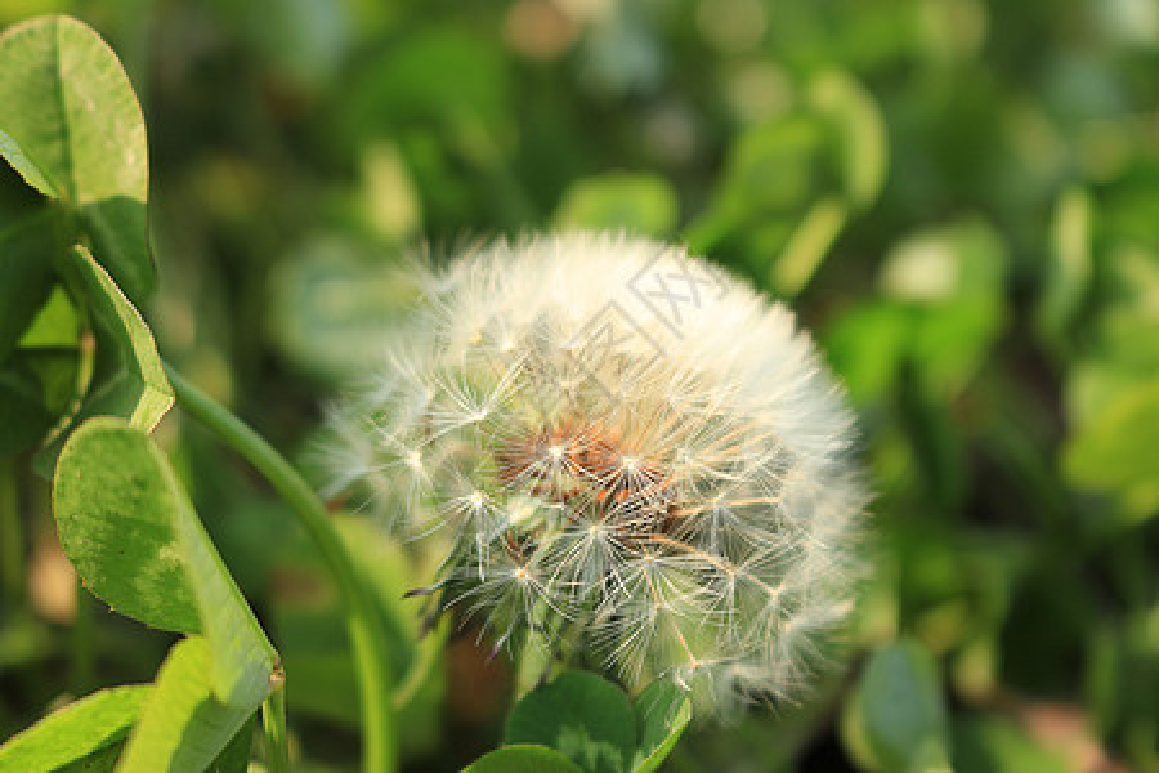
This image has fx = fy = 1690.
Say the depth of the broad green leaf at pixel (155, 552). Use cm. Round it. about 11 cm
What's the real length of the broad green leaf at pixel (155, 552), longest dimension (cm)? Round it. about 2 cm
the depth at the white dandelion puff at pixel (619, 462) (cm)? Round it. about 13 cm
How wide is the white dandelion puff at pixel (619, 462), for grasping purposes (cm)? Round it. about 4 cm
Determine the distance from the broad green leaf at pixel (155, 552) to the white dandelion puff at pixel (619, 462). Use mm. about 34 mm
